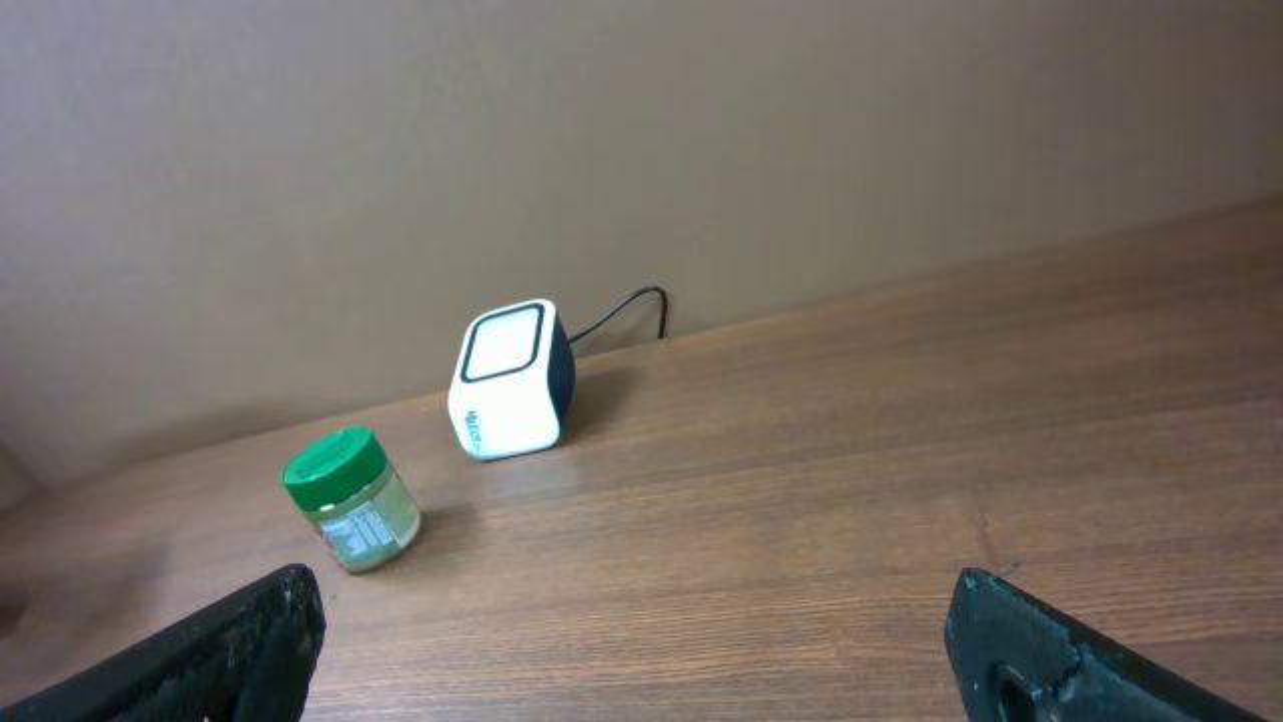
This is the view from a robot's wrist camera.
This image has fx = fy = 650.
- est. length of the green-lidded jar: 0.10 m
- the green-lidded jar depth estimate: 0.43 m
- width of the white barcode scanner: 0.11 m
- the white barcode scanner camera range: 0.52 m
